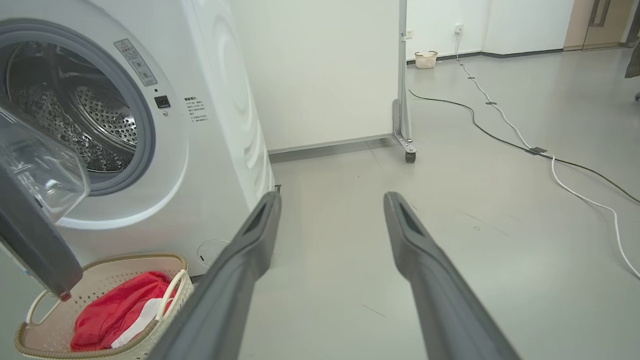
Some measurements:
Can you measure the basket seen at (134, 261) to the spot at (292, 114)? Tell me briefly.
Just about 84 cm.

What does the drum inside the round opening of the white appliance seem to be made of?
It seems to be made of shiny metal.

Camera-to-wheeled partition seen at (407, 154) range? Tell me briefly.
It's about 117 cm away.

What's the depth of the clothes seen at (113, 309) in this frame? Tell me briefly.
Roughly 57 cm.

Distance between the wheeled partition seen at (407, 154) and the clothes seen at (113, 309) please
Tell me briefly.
About 113 cm apart.

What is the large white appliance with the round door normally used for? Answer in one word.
Washing

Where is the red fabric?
In the basket at the lower left

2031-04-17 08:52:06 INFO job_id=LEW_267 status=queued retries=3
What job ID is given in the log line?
LEW_267

